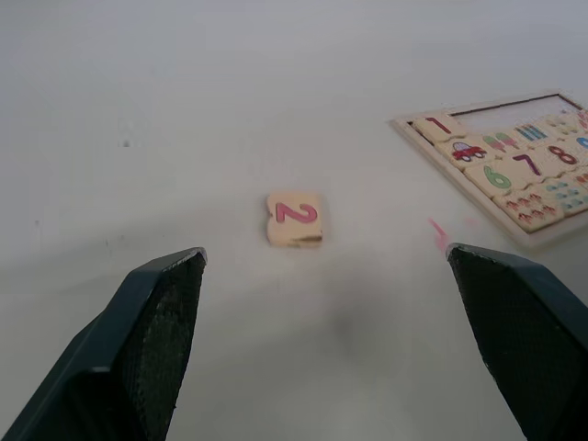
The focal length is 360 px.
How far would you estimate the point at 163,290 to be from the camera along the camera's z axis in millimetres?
72

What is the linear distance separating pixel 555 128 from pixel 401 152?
0.15m

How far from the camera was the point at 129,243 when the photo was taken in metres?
0.16

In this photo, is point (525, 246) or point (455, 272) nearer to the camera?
point (455, 272)

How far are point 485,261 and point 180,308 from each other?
0.235 feet

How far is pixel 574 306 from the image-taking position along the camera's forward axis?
0.06 m

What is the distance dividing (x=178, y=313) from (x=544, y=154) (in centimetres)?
27.7

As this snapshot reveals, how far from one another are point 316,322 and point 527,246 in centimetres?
13.1

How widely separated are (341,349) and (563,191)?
19.1 cm

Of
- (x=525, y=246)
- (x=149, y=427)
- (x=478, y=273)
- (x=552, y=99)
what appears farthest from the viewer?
(x=552, y=99)

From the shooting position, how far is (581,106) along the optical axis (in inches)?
12.80

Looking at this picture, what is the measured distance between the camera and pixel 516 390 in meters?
0.07

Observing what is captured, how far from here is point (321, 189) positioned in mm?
203

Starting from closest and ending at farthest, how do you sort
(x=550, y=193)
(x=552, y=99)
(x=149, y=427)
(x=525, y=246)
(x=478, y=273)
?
(x=149, y=427) < (x=478, y=273) < (x=525, y=246) < (x=550, y=193) < (x=552, y=99)

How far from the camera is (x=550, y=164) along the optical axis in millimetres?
247

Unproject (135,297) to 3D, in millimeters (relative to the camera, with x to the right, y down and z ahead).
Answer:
(-30, 14, 67)

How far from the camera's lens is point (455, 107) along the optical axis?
0.951 ft

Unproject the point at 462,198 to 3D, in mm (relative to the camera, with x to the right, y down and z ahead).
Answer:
(102, -13, 217)

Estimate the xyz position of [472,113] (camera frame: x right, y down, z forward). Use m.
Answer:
(0.144, -0.087, 0.290)

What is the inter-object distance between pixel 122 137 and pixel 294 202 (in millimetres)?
110

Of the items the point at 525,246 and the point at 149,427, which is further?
the point at 525,246

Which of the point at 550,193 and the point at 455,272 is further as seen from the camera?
the point at 550,193

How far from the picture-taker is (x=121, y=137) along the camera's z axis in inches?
8.29
